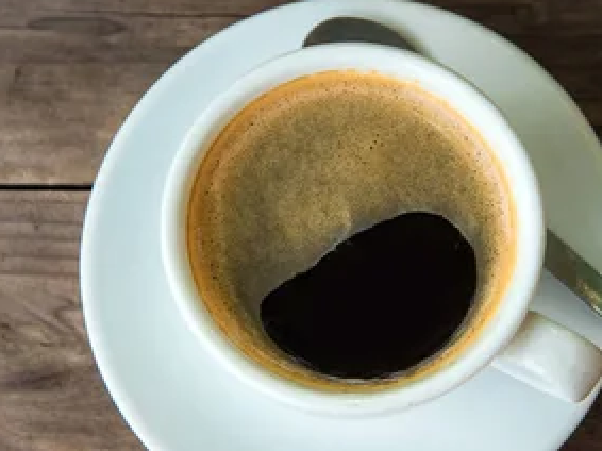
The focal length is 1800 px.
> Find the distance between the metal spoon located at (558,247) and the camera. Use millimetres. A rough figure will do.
465 millimeters
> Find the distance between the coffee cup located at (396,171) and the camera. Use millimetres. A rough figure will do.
473 millimeters
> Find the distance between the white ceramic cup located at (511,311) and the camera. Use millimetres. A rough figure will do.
435 millimeters
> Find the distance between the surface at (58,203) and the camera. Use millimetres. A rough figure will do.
522 millimeters
